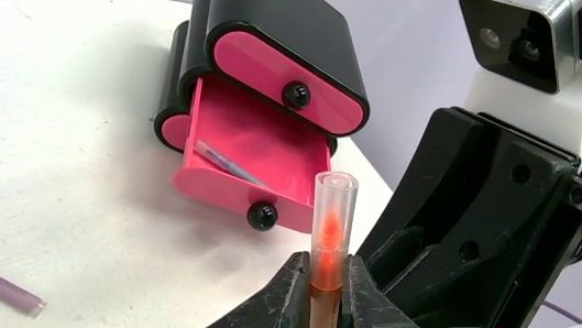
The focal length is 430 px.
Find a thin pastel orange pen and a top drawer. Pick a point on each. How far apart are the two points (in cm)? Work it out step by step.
Thin pastel orange pen: at (327, 240), depth ≈ 13.7 cm
Top drawer: at (288, 67), depth ≈ 43.4 cm
Difference in the image plane ≈ 16.5 cm
Depth difference = 43.4 - 13.7 = 29.7 cm
Straight-line distance = √(difference in the image plane² + depth difference²) = √(16.5² + 29.7²) = 34.0 cm
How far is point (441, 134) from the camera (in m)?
0.176
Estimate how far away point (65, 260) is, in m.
0.353
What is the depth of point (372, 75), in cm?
82.5
